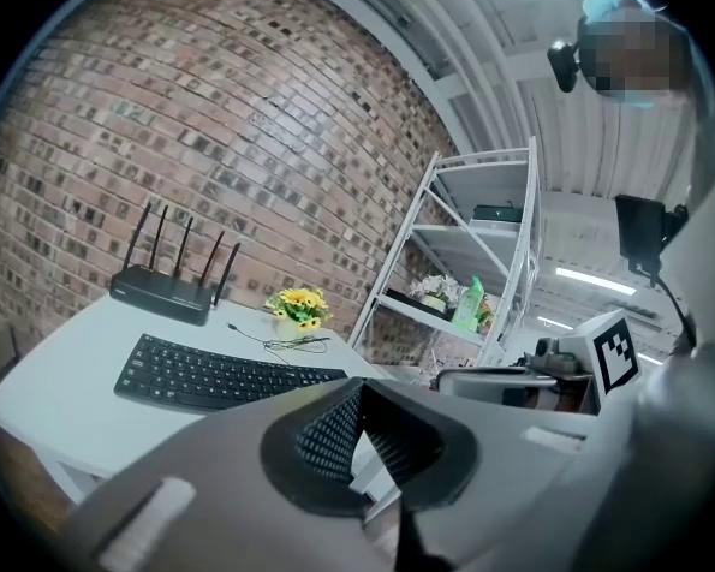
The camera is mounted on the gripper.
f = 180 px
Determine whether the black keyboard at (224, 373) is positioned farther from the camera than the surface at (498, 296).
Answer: no
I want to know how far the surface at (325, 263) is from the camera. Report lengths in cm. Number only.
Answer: 77.6
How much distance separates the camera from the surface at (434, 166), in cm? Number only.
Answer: 94.7
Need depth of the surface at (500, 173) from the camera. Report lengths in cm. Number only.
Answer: 70.9
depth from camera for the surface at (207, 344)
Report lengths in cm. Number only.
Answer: 31.2
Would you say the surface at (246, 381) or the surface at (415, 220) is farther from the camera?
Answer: surface at (415, 220)
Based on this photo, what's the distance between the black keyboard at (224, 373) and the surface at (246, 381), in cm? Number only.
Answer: 4.0
